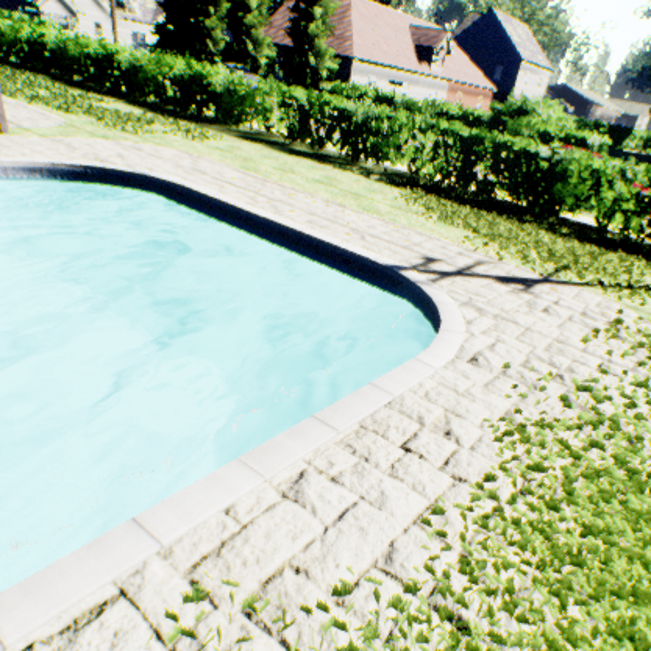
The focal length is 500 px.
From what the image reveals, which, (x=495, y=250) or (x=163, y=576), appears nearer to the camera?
(x=163, y=576)

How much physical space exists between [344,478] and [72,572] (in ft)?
5.91

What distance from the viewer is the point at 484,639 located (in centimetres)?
257

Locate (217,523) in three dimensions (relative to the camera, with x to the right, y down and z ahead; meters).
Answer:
(-0.69, 1.31, 3.21)

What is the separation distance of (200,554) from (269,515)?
508 millimetres

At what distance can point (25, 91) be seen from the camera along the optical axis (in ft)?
70.1

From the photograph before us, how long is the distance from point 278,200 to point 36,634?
9930 mm

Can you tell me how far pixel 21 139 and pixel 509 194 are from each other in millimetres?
12223

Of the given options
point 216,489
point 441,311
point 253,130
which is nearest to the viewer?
point 216,489

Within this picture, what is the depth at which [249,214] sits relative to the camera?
404 inches

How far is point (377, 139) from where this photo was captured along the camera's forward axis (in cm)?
1671

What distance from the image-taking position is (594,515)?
351cm

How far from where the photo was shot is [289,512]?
3341mm

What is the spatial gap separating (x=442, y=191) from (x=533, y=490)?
1288 centimetres

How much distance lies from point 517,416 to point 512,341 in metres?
1.83

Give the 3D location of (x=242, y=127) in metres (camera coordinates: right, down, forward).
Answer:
(-3.09, -7.63, 21.49)

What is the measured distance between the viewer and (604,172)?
40.7 feet

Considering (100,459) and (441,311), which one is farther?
(100,459)

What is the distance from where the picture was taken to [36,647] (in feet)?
7.98

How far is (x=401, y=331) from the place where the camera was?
8.30 meters

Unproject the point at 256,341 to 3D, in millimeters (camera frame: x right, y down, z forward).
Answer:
(-1437, 417, 11222)

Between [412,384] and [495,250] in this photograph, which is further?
[495,250]

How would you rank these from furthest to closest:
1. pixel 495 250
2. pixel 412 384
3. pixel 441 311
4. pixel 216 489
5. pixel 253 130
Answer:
pixel 253 130 > pixel 495 250 > pixel 441 311 > pixel 412 384 > pixel 216 489
